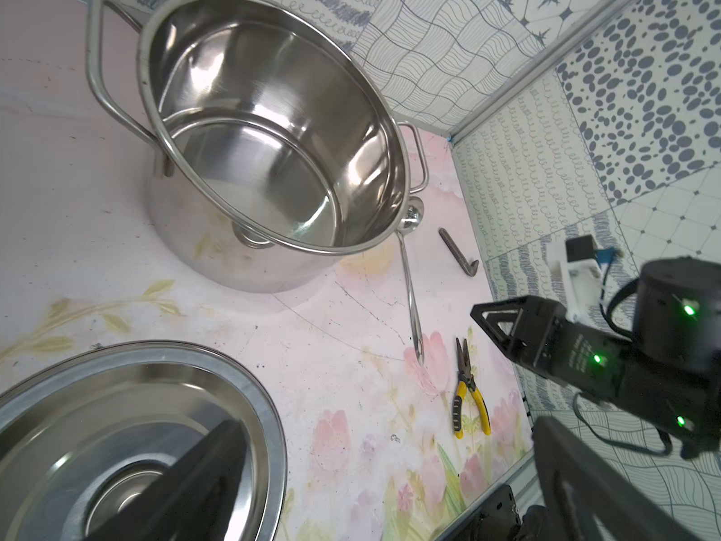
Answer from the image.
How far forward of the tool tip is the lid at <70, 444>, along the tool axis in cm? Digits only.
9.5
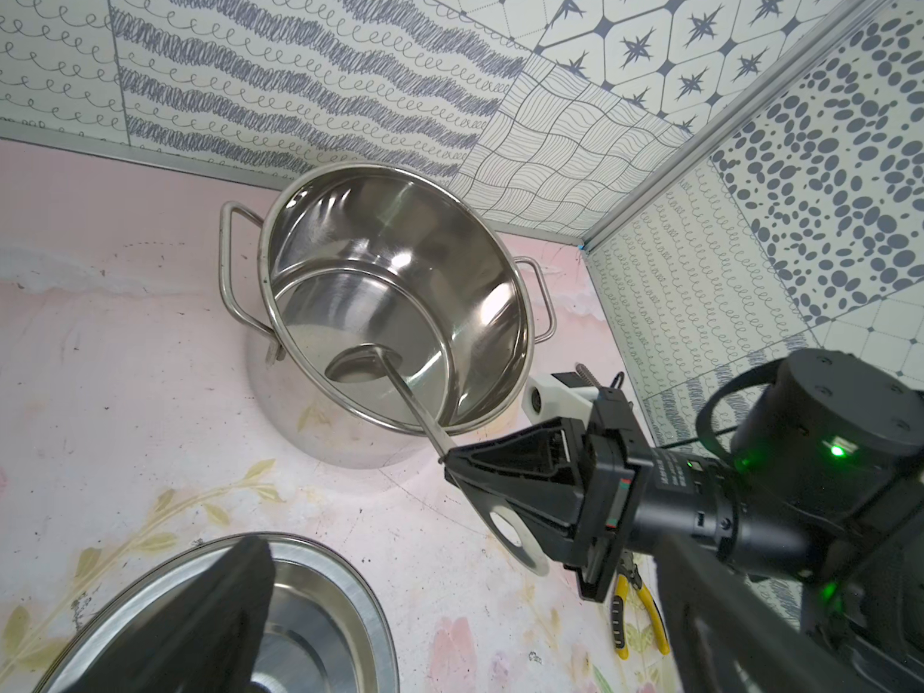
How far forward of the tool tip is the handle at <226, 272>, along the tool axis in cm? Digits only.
19.7
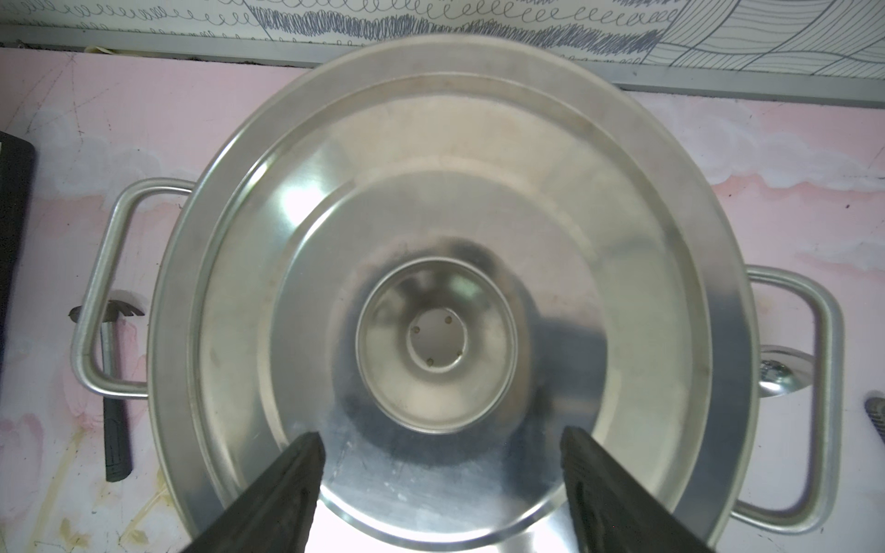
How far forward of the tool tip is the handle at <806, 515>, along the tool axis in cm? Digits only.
0.6
